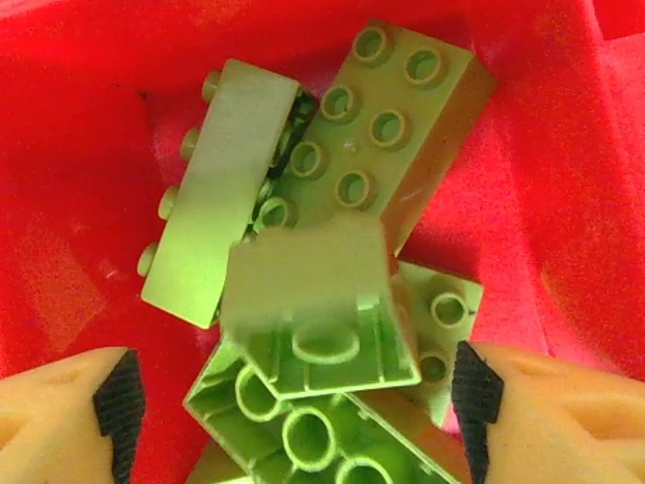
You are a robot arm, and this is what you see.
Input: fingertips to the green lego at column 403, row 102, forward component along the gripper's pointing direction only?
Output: 5.2 cm.
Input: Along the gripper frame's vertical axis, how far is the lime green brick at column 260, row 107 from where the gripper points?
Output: Up 2.9 cm.
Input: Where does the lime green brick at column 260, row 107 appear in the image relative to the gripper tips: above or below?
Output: Above.
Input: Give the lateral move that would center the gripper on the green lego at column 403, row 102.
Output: Right 2.5 cm.
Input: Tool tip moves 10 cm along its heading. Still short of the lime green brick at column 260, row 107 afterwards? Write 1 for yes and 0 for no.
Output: 0
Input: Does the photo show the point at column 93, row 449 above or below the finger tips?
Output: Below.
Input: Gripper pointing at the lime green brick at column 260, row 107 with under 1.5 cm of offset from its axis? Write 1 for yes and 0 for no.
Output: 0
